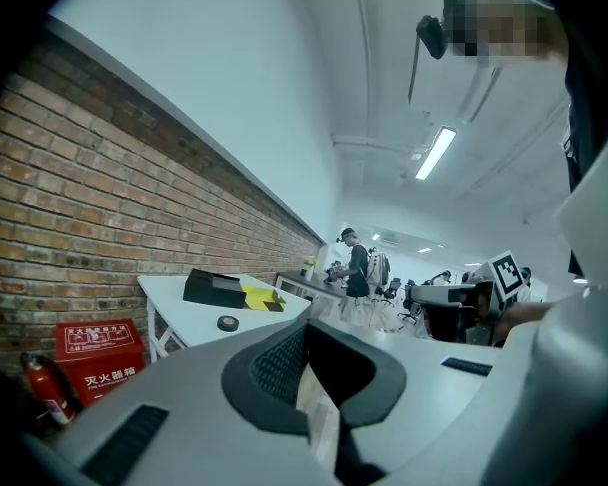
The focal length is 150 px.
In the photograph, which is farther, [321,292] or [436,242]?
[436,242]

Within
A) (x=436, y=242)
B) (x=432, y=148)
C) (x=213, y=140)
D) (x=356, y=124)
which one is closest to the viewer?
(x=213, y=140)

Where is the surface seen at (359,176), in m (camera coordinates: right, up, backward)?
(1.265, 1.528, -3.190)

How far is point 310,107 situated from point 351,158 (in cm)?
177.3

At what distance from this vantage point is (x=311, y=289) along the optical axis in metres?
1.602

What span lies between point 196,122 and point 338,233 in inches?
133.43

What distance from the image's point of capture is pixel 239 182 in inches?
36.02

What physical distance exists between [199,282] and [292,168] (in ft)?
3.666

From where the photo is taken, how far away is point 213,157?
0.687m

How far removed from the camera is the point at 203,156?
24.91 inches

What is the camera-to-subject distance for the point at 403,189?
9.968 feet

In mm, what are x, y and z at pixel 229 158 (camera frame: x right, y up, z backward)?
(-395, 451, -698)

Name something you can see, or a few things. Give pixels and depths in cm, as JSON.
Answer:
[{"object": "roll", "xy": [228, 321], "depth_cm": 44.0}, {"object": "box", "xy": [214, 287], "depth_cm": 53.6}]

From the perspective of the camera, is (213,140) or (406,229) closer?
(213,140)

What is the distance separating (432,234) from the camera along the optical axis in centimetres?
275.7

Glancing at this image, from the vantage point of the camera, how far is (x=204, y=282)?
1.783 ft

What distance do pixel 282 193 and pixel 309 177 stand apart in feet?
1.889

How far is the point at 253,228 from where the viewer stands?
3.859 ft
